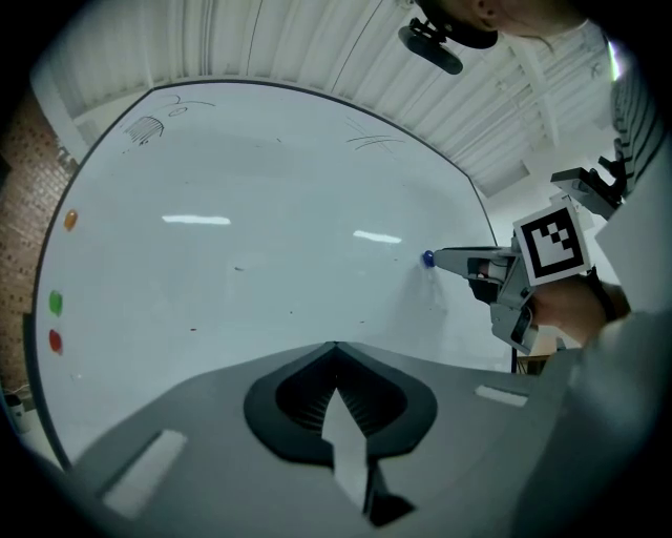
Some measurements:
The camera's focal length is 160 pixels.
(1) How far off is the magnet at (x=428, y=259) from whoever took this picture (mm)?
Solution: 230 mm.
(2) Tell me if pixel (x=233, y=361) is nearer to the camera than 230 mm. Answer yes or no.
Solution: Yes.
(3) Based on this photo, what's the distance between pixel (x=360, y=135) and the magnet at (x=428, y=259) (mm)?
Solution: 292 mm.
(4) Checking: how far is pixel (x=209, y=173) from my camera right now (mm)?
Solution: 143 mm.
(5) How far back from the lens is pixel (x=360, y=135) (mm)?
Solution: 279 mm.
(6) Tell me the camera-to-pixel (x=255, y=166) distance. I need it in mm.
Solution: 169 mm.
